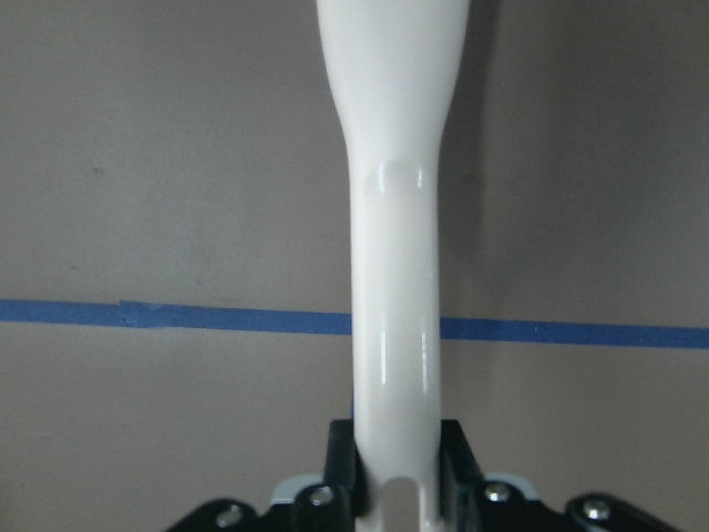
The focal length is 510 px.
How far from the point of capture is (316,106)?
0.620 feet

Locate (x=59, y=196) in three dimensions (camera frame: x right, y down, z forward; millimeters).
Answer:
(-115, -25, 195)

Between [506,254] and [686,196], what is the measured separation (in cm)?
7.5

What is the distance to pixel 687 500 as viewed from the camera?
9.72 inches

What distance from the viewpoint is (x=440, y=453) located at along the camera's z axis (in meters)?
0.14

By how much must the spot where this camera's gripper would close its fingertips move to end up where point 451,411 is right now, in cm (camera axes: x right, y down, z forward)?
(2.9, 0.6, 6.8)

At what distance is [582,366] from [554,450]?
4.4 cm

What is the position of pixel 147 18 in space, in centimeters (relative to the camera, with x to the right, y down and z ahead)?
(-7.4, -8.5, 17.8)

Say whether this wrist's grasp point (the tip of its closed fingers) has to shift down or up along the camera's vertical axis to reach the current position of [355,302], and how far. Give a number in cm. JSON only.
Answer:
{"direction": "up", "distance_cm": 4.9}

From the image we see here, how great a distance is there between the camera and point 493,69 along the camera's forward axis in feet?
0.61

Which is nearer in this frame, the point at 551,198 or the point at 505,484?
the point at 505,484

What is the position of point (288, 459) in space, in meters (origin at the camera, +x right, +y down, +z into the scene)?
(-0.033, 0.089, 0.232)

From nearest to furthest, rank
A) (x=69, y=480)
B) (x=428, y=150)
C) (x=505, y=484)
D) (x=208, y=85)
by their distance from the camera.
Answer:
(x=505, y=484)
(x=428, y=150)
(x=208, y=85)
(x=69, y=480)

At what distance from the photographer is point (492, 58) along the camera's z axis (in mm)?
186

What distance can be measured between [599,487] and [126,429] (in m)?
0.22

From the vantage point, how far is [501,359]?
22.2 cm

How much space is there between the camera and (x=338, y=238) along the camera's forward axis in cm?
20.4

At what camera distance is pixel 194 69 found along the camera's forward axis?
0.18 m

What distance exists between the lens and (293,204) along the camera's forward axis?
199mm

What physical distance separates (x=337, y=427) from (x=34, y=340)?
14.3 cm

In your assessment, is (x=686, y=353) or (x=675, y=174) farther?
(x=686, y=353)

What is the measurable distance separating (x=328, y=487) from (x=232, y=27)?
153 millimetres

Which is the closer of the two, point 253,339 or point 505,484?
point 505,484

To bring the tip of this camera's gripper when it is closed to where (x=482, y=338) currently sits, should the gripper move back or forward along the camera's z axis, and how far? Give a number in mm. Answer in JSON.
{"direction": "forward", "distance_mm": 59}

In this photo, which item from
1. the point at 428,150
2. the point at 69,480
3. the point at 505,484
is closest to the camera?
the point at 505,484

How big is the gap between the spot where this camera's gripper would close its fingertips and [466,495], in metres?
0.04

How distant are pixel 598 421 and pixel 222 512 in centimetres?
18.9
